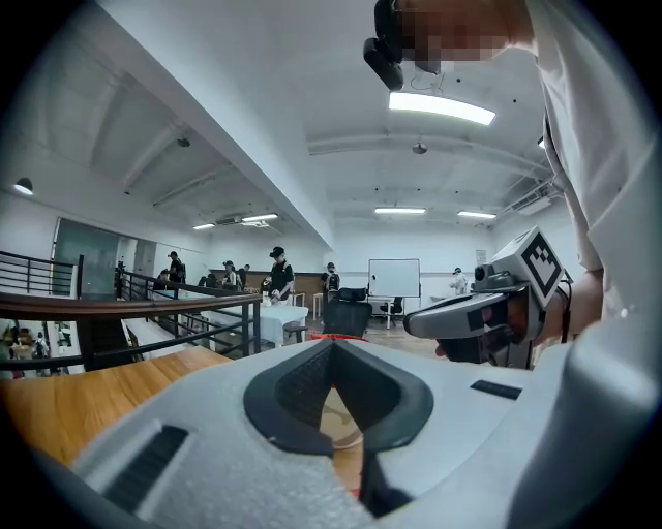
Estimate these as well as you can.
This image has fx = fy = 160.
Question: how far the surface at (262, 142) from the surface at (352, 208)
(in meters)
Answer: Around 3.66 m, point to point.

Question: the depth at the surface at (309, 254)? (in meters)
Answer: Depth: 5.20 m.

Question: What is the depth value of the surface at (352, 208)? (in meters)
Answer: Close to 4.61 m.

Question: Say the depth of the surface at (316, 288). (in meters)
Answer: The camera is 5.06 m from the surface at (316, 288).

